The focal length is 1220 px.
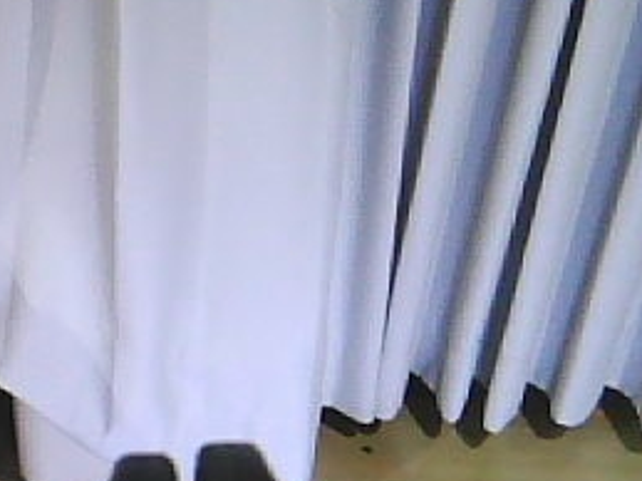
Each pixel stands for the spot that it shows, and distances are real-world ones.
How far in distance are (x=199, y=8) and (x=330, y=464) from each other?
25.59 inches

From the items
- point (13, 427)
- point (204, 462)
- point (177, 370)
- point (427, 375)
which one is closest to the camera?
point (204, 462)

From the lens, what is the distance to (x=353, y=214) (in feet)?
4.647

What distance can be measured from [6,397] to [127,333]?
0.244 meters

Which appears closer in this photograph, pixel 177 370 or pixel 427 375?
pixel 177 370

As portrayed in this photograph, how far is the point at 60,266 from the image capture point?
124.6 cm

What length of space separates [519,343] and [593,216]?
0.176 m

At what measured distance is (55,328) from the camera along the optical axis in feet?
4.124

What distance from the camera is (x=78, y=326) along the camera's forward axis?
1.263 m

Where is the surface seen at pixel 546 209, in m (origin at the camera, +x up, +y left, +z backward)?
(0.035, -0.255, -1.443)

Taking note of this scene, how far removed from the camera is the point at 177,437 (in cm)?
134.5

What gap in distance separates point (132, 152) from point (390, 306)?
453 mm

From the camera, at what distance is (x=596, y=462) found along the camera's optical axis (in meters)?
1.642

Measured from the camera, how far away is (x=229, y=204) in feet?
4.162

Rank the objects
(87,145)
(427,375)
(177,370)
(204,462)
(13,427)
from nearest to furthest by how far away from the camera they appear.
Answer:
(204,462), (87,145), (177,370), (13,427), (427,375)

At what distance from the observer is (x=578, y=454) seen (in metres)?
1.647

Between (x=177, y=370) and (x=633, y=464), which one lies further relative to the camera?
(x=633, y=464)

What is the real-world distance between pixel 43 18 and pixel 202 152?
0.208 meters

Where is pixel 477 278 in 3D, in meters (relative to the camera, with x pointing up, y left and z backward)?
(-0.046, -0.185, -1.501)

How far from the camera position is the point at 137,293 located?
1.252 m

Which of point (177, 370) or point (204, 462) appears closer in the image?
point (204, 462)

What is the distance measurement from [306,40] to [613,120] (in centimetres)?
42.4

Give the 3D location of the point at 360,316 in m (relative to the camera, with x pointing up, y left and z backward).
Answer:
(-0.092, -0.047, -1.497)
